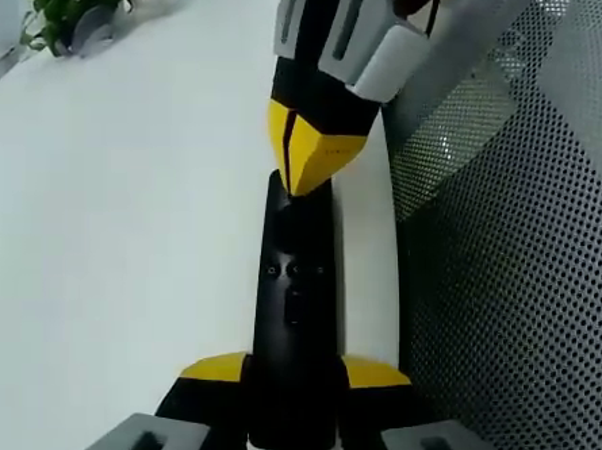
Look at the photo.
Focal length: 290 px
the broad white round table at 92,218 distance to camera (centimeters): 16.4
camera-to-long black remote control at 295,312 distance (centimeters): 12.8
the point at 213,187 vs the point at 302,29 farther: point at 213,187
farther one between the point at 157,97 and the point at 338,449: point at 157,97
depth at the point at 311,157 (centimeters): 11.8
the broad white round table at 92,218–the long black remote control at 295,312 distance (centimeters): 15.6
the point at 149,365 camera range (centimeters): 11.9
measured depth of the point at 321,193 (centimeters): 16.3
